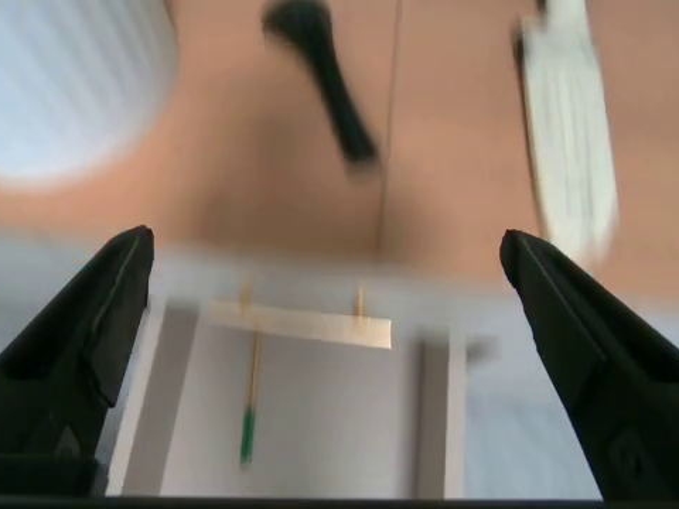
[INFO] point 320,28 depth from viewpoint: 28.4 centimetres
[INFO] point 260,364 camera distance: 61.7 centimetres
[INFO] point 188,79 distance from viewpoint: 28.1 centimetres
